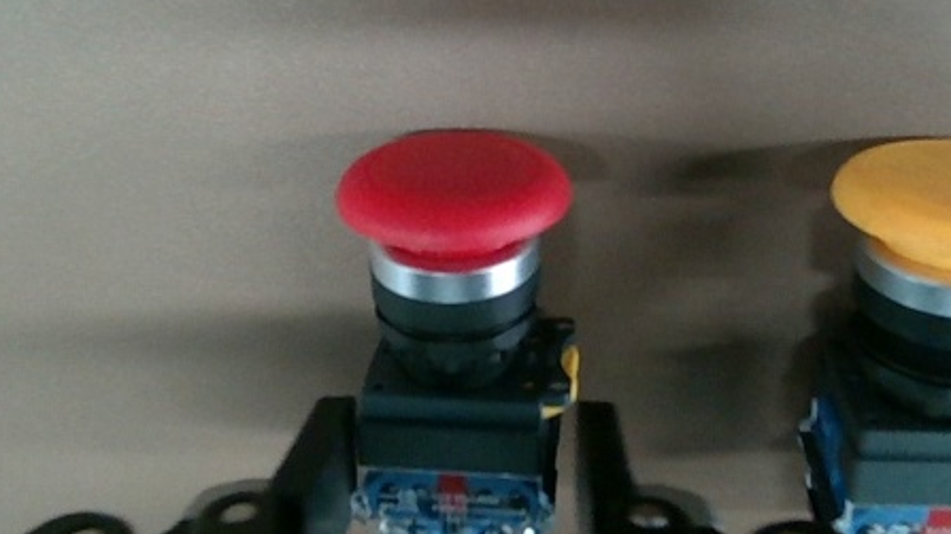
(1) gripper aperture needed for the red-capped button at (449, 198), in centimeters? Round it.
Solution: 4 cm
